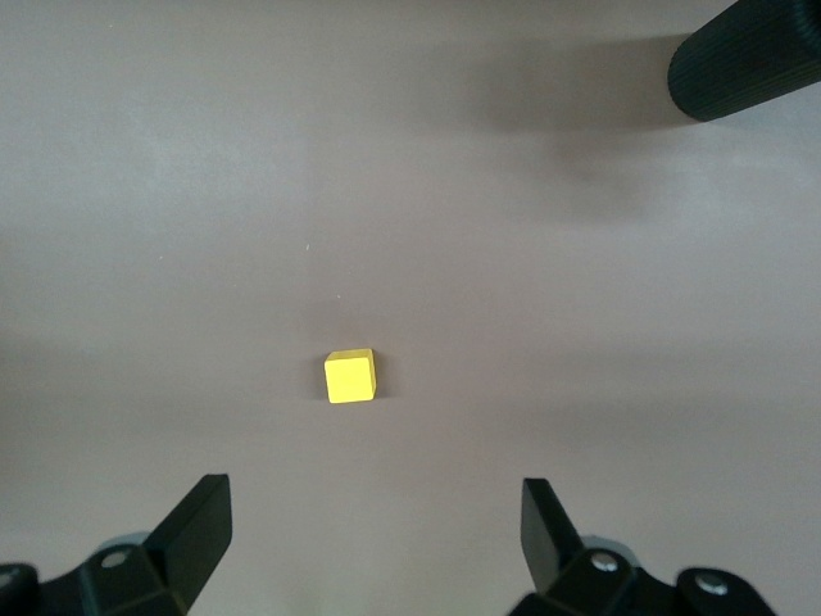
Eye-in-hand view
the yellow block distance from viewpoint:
54.2 centimetres.
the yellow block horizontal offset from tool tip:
5.6 centimetres to the left.
